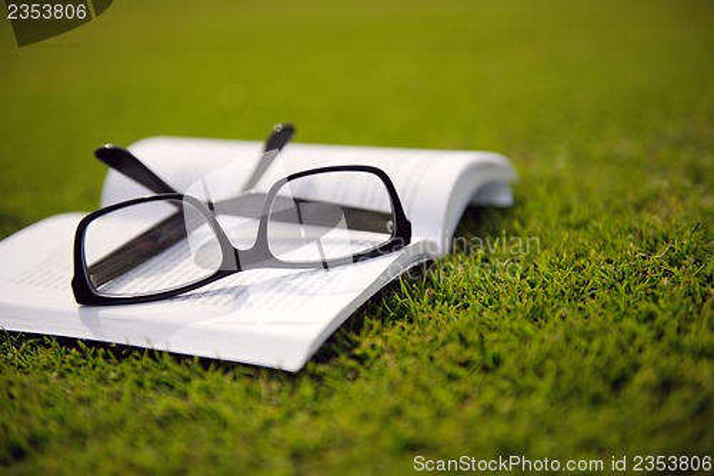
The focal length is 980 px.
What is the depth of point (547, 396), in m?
0.321
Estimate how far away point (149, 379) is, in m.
0.349
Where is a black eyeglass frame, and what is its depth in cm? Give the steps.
Position in the image: (232, 252)
Edges: (74, 269), (403, 212)
Span in pixels = sqrt((403 - 74)^2 + (269 - 212)^2) = 334 px
Actual span: about 12.8 cm
Depth = focal length * actual span / span in pixels = 980 * 12.8 / 334 = 37.6 cm
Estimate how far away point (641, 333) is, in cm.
34.1
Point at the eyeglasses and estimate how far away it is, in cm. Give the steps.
Position in the image: (234, 235)
Edges: (74, 263), (400, 203)
Span in pixels = sqrt((400 - 74)^2 + (263 - 203)^2) = 331 px
Actual span: about 13.8 cm
Depth = focal length * actual span / span in pixels = 980 * 13.8 / 331 = 40.9 cm
